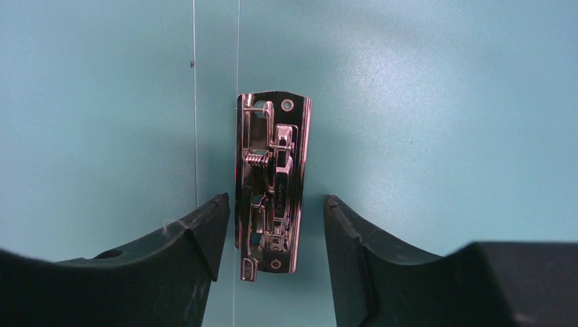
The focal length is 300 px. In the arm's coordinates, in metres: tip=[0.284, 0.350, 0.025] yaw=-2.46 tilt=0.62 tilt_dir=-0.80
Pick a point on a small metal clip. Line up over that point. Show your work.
Small metal clip: pixel (273, 112)
Going straight down, the gripper lands at: (274, 200)
Offset right in the picture ≈ 0.001 m
Offset up in the picture ≈ 0.044 m
Picture right, in the arm's axes = (cos(yaw), sin(yaw)) = (cos(-2.46), sin(-2.46)) = (-0.777, -0.630)
Picture up, in the arm's axes = (-sin(yaw), cos(yaw)) = (0.630, -0.777)
Move = offset right × picture right + offset up × picture up = 0.001 × (-0.777, -0.630) + 0.044 × (0.630, -0.777) = (0.027, -0.035) m
Goal = tip + move = (0.284, 0.350) + (0.027, -0.035) = (0.311, 0.315) m
Length of the move = √(0.027² + (-0.035)²) = 0.044 m
Lined up before moving (within 0.02 m)? 0.044 ≥ 0.02, so no
